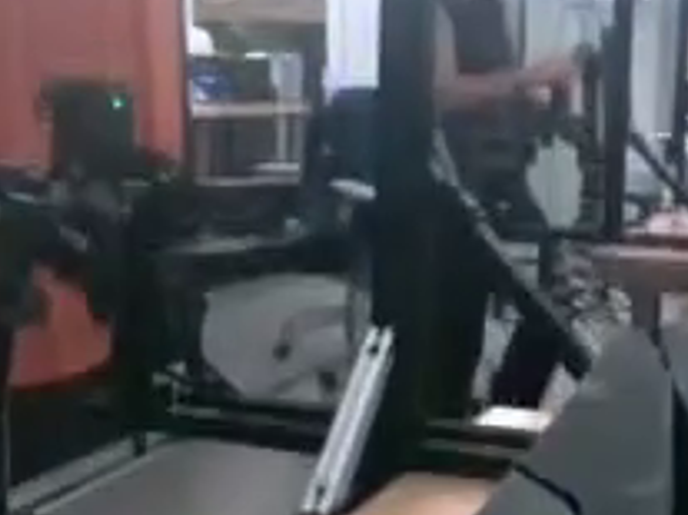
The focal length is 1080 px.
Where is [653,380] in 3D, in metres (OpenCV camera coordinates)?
(0.027, 0.011, 0.090)

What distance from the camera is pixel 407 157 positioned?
0.83 metres

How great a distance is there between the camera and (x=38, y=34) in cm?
276.2

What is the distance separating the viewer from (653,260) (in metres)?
2.04

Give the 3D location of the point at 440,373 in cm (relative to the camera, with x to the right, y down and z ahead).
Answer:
(8.1, 9.3, 87.3)

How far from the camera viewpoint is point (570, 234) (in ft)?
7.30

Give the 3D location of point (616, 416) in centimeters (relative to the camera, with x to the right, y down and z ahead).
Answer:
(2.2, 1.3, 8.3)

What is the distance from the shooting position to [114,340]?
3.102 ft

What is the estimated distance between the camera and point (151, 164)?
95.7cm

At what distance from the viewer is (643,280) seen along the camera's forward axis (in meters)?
2.06

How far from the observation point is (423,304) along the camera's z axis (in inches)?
33.17

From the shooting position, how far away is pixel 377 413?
83.5 cm
